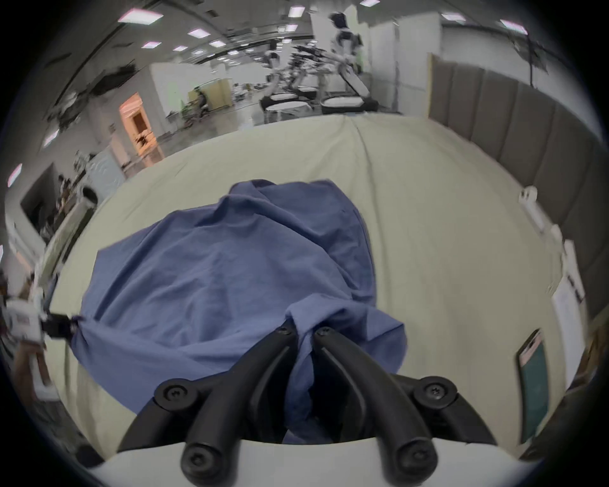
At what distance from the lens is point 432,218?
219mm

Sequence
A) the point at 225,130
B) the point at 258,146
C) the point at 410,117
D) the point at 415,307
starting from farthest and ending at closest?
the point at 225,130 → the point at 410,117 → the point at 258,146 → the point at 415,307

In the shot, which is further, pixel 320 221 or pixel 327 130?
pixel 327 130

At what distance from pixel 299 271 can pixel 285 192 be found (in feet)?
0.463

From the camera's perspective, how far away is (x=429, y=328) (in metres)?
0.134

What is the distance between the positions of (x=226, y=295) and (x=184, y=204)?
0.276 meters

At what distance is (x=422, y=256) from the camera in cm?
18.4

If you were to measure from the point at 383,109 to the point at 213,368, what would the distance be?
3673mm

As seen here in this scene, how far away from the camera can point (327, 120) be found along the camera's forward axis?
23.79 inches

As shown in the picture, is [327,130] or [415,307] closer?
[415,307]

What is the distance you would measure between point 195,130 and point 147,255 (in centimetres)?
565.5

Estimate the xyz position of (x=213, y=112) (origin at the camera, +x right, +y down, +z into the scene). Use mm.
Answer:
(-3643, -5297, 5391)

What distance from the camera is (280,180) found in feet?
1.051

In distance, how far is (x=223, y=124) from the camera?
11.380 ft

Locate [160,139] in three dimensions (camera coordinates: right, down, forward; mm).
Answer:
(-5387, -3915, 4544)

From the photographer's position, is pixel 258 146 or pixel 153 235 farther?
pixel 258 146

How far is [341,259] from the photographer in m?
0.193

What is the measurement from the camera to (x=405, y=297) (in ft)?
0.521

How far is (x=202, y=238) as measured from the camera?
0.234 metres

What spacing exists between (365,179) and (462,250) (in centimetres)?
19.6

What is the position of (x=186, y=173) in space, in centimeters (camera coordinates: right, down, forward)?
(-35.4, -21.0, 44.3)

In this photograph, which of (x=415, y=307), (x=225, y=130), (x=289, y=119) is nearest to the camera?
(x=415, y=307)

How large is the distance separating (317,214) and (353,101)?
2249 millimetres
